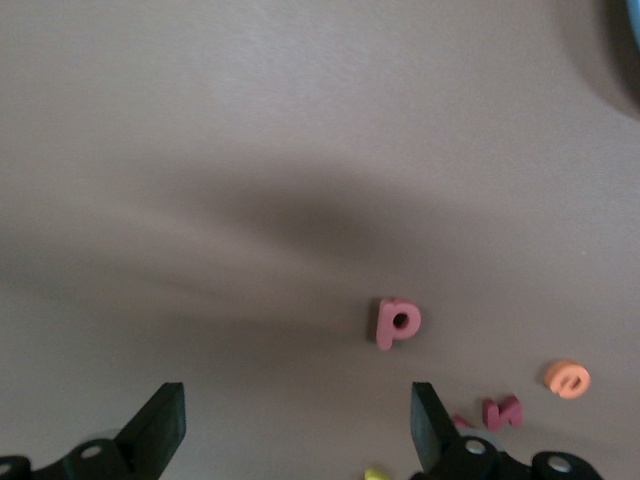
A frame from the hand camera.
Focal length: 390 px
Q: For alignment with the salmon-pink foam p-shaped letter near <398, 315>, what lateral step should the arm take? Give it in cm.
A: 5.8 cm to the right
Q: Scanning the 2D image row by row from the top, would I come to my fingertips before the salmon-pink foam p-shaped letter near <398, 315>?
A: no
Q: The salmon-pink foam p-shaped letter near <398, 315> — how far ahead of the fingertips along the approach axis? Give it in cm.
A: 8.4 cm
